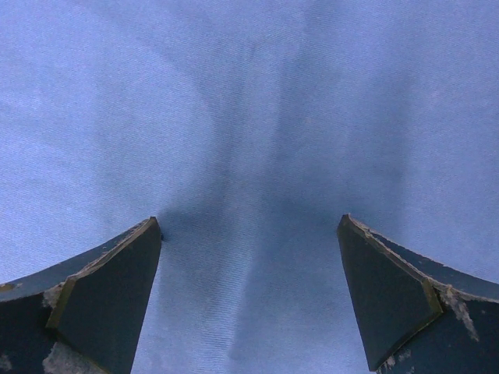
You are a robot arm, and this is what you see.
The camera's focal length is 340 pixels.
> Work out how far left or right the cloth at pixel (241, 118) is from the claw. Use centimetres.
left by 0.4 centimetres
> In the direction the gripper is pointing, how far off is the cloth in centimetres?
4.0 centimetres
